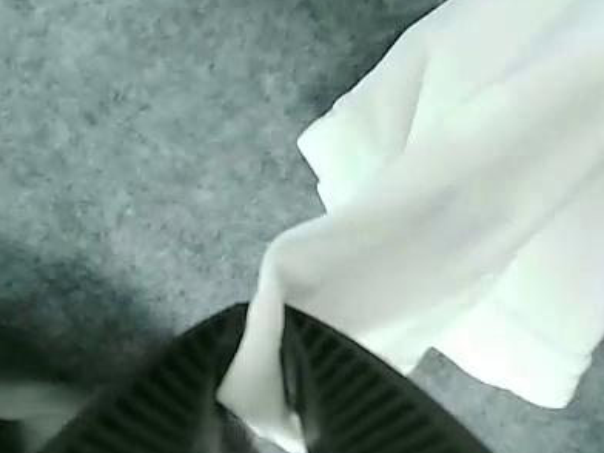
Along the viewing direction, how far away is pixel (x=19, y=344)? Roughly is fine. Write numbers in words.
Twenty-three centimetres
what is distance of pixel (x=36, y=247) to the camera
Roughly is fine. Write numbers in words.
Twenty-two centimetres
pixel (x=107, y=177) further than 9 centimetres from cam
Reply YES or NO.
YES
